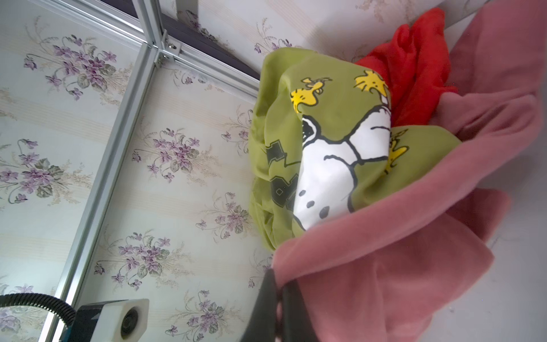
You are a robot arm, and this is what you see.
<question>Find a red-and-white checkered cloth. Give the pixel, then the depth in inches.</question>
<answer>I can't answer that: there isn't a red-and-white checkered cloth in the photo.</answer>
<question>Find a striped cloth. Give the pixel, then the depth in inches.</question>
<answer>I can't spot any striped cloth.</answer>
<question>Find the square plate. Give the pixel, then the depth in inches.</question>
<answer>No square plate in view, so I can't say.</answer>
